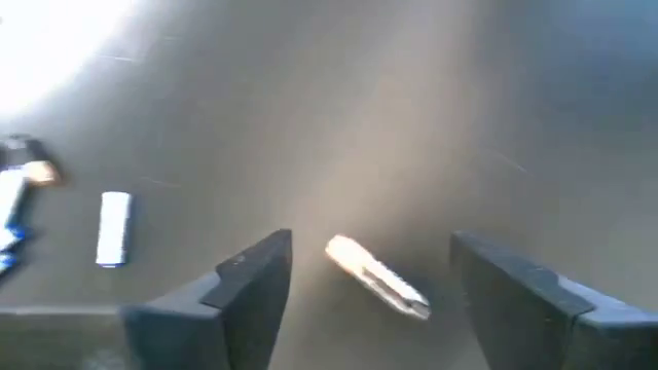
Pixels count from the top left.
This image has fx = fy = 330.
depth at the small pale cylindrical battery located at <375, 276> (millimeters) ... 169
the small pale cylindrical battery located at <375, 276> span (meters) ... 0.06
